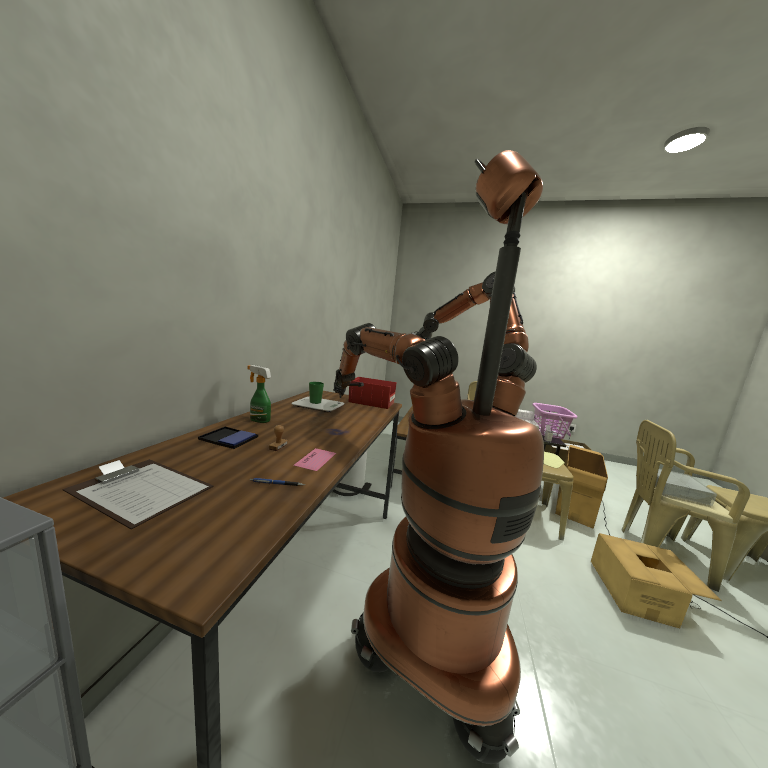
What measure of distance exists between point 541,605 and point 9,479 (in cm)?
185.0

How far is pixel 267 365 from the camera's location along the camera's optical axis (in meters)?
1.318

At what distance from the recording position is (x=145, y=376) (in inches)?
31.79

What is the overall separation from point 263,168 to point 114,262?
73.5 cm

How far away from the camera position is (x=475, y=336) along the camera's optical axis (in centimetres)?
316.6

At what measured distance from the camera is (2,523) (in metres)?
0.343

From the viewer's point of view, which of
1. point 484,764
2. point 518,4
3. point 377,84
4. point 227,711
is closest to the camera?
point 484,764

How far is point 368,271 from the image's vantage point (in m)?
2.420

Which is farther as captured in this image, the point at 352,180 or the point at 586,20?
the point at 352,180

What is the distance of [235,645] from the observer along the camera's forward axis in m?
0.986

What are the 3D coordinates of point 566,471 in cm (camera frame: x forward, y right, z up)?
(171.0, 114.1, -54.7)

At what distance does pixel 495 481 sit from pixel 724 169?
3292mm

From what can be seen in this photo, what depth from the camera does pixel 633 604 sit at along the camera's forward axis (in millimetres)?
1242

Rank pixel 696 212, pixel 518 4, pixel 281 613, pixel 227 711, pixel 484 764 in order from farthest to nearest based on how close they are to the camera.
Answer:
pixel 696 212
pixel 518 4
pixel 281 613
pixel 227 711
pixel 484 764

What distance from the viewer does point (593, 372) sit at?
2.906 metres

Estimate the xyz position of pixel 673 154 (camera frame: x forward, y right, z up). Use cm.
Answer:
(197.0, 208.6, 165.4)

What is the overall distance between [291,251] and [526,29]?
1509mm

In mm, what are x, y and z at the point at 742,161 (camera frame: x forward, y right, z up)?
(1971, 2583, 1603)

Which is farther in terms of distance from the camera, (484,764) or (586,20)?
(586,20)

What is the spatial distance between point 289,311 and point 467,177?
88.62 inches

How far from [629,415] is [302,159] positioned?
365.2cm

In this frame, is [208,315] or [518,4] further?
[518,4]

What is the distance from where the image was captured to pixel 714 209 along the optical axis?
2.450 meters
